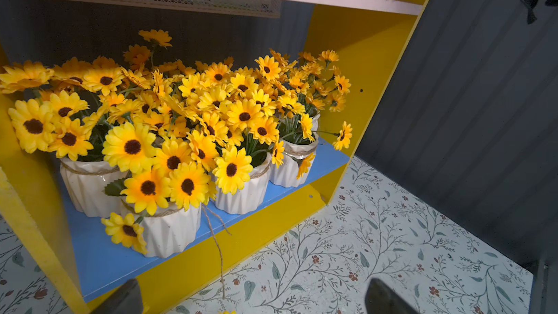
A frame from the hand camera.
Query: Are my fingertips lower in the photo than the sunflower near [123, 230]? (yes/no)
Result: Yes
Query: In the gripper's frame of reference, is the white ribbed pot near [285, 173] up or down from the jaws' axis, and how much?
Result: Down 3.9 inches
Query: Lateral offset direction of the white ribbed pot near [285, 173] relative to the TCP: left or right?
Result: Right
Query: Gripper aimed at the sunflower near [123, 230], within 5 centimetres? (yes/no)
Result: No
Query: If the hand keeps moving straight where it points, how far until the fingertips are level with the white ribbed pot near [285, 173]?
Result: Approx. 10.3 inches
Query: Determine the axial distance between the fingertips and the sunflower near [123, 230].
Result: Approx. 2.4 inches
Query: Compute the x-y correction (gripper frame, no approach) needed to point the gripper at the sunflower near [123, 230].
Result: Left 3.6 inches and down 1.1 inches
